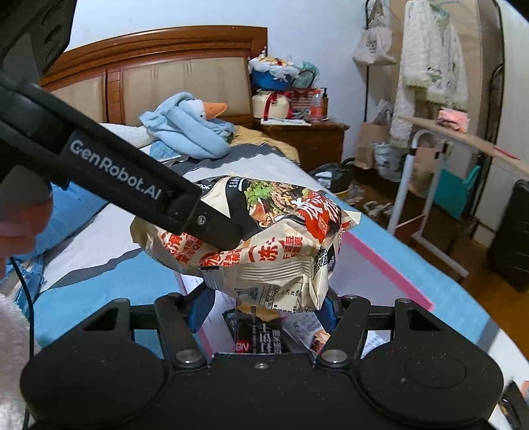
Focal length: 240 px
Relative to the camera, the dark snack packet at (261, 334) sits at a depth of 25 centimetres.
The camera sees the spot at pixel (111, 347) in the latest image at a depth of 6 centimetres.
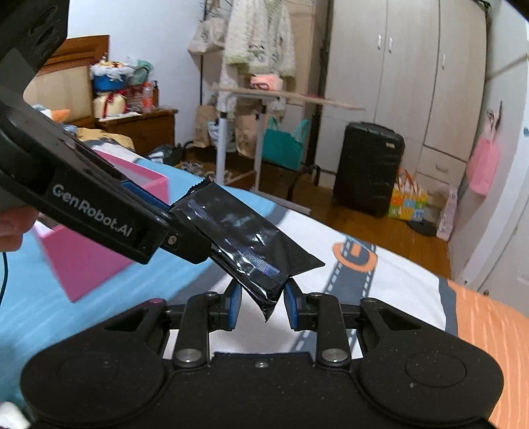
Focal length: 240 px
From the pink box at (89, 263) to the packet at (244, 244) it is 25 centimetres.
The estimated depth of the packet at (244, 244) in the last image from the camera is 13 centimetres.
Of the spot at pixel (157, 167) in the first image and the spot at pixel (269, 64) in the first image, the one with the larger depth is the spot at pixel (269, 64) in the first image.
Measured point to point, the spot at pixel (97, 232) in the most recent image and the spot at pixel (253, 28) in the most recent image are 157 centimetres apart.
